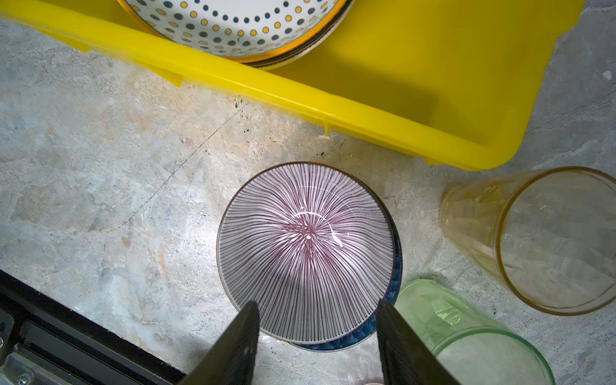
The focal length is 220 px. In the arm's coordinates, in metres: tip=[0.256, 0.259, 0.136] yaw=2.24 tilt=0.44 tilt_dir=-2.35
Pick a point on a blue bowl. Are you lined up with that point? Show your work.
Blue bowl: pixel (333, 345)
Where the gripper would land: (320, 249)
Gap right in the image ≈ 0.010 m
Gap up in the image ≈ -0.049 m
Image right, in the arm's axes = (cos(yaw), sin(yaw)) = (cos(2.24), sin(2.24)) = (-0.620, 0.784)
Image up, in the arm's axes = (-sin(yaw), cos(yaw)) = (-0.784, -0.620)
Move = gap right × image right + gap up × image up = 0.010 × (-0.620, 0.784) + (-0.049) × (-0.784, -0.620) = (0.032, 0.038) m
Target = tip + move = (0.256, 0.259) + (0.032, 0.038) = (0.288, 0.297) m
Distance to move = √(0.032² + 0.038²) = 0.050 m
Lined up (within 0.02 m)? 0.050 ≥ 0.02, so no
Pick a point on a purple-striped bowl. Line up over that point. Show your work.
Purple-striped bowl: pixel (306, 246)
Where the gripper would land: (320, 249)
Gap right in the image ≈ -0.012 m
Gap up in the image ≈ 0.001 m
Image right, in the arm's axes = (cos(yaw), sin(yaw)) = (cos(2.24), sin(2.24)) = (-0.620, 0.784)
Image up, in the arm's axes = (-sin(yaw), cos(yaw)) = (-0.784, -0.620)
Move = gap right × image right + gap up × image up = -0.012 × (-0.620, 0.784) + 0.001 × (-0.784, -0.620) = (0.007, -0.010) m
Target = tip + move = (0.256, 0.259) + (0.007, -0.010) = (0.263, 0.249) m
Distance to move = √(0.007² + (-0.010)²) = 0.012 m
Lined up already (within 0.02 m)? 0.012 < 0.02, so yes
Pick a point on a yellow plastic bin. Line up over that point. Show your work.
Yellow plastic bin: pixel (300, 96)
Where the gripper would land: (320, 249)
Gap right in the image ≈ -0.009 m
Gap up in the image ≈ 0.098 m
Image right, in the arm's axes = (cos(yaw), sin(yaw)) = (cos(2.24), sin(2.24)) = (-0.620, 0.784)
Image up, in the arm's axes = (-sin(yaw), cos(yaw)) = (-0.784, -0.620)
Move = gap right × image right + gap up × image up = -0.009 × (-0.620, 0.784) + 0.098 × (-0.784, -0.620) = (-0.071, -0.068) m
Target = tip + move = (0.256, 0.259) + (-0.071, -0.068) = (0.185, 0.191) m
Distance to move = √((-0.071)² + (-0.068)²) = 0.098 m
Lined up already (within 0.02 m)? 0.098 ≥ 0.02, so no
